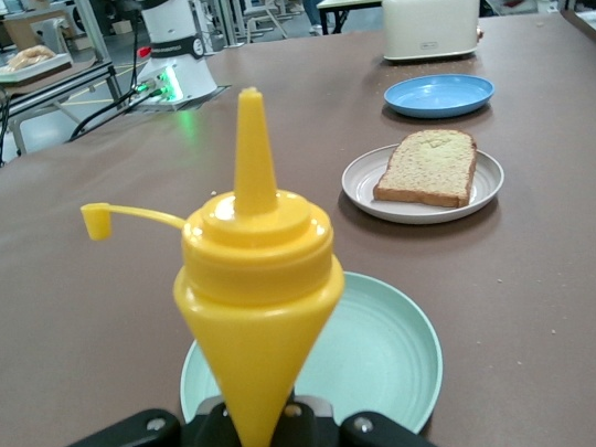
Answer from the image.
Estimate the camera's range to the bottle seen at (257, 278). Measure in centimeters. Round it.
9 centimeters
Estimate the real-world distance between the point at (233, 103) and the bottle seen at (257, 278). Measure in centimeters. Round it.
99 centimeters
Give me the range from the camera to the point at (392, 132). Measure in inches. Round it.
29 inches
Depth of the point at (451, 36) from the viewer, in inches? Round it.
41 inches
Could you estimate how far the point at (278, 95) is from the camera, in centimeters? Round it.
102 centimeters
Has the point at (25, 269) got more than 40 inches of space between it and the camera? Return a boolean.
false
